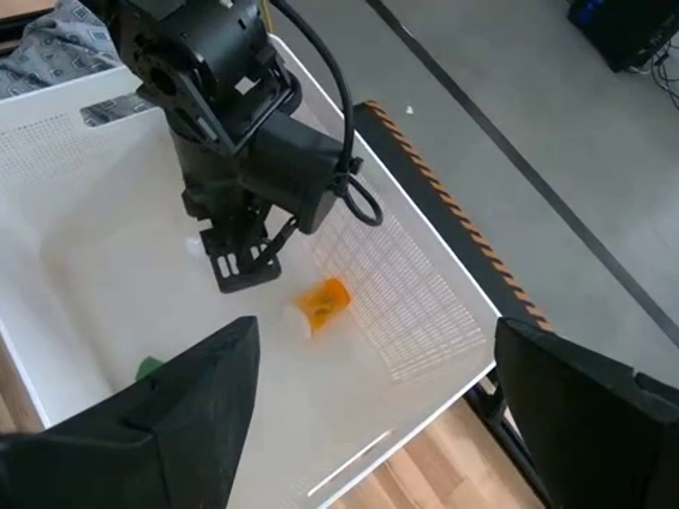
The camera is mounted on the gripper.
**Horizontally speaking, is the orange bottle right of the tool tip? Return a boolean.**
false

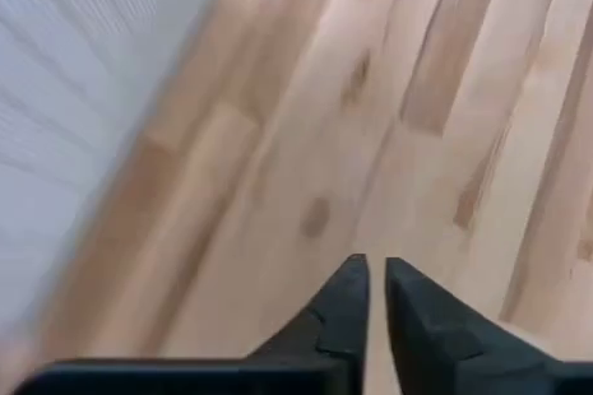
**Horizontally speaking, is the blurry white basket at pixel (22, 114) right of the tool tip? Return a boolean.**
false

